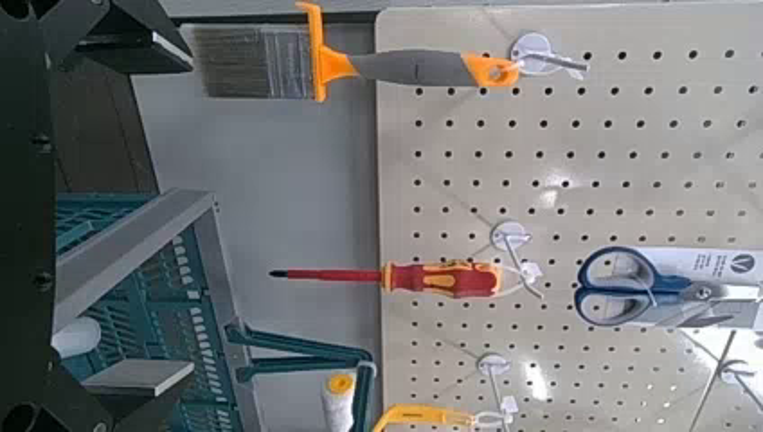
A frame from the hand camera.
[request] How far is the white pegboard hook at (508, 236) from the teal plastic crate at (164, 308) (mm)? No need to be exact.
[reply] 325 mm.
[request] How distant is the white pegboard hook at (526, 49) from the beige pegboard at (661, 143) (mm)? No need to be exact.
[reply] 157 mm.
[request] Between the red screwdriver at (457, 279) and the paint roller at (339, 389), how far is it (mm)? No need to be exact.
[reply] 175 mm.
